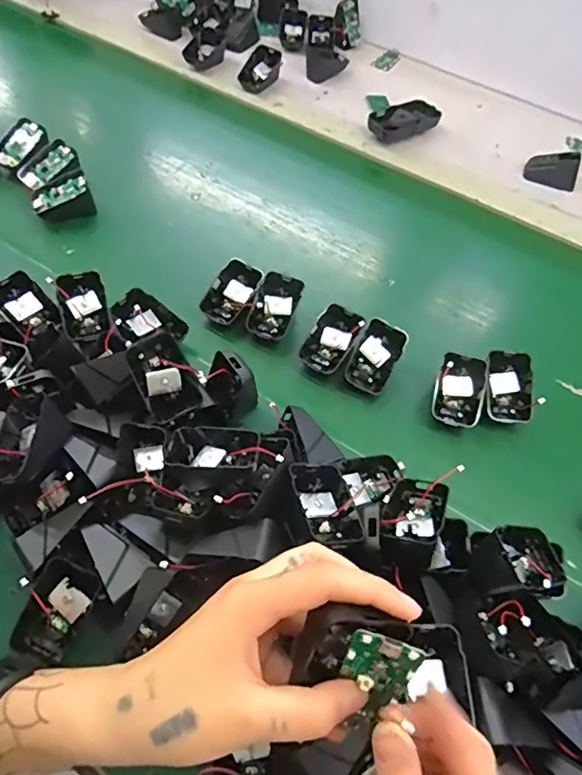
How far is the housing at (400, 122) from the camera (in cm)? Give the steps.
Endpoints: (371, 132), (438, 110)
True size ≈ 10.2 cm
Apparent size = √((438 - 371)² + (132 - 110)²) = 71 px
Focal length ≈ 520 px
Distance = focal length × true size / apparent size = 520 × 10.2 / 71 = 74.7 cm
